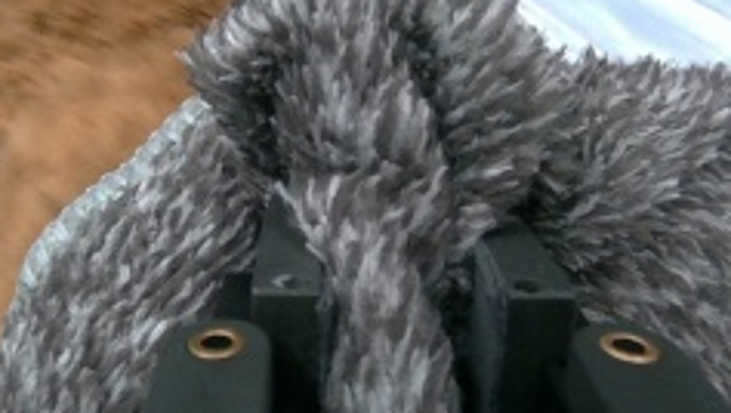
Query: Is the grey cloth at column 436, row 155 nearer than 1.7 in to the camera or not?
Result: no
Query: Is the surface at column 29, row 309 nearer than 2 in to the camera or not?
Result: no
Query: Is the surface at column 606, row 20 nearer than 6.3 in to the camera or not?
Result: no
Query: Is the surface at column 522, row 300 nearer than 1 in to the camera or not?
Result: no
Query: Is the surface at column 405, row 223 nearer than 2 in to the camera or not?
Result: no
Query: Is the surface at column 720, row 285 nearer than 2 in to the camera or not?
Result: no
